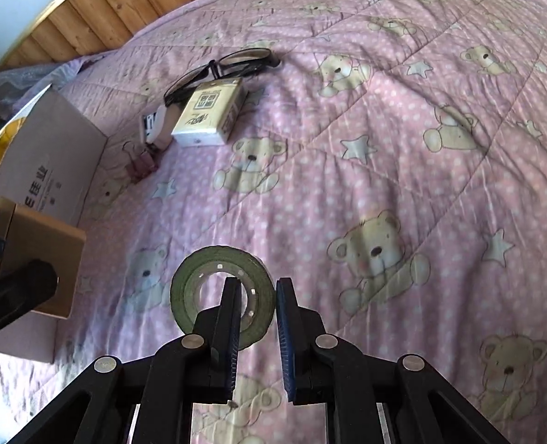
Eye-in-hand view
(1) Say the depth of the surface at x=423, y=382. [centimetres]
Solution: I'd say 6.1 centimetres.
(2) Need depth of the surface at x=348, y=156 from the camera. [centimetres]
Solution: It's roughly 20.7 centimetres from the lens.
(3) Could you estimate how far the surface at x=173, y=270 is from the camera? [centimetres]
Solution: Its depth is about 21.3 centimetres.
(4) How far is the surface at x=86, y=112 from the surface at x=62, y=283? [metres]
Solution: The distance is about 0.465 metres.
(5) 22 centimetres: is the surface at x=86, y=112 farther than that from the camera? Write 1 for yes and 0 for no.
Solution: 1
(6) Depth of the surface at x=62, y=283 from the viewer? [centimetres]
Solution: Depth: 10.3 centimetres.
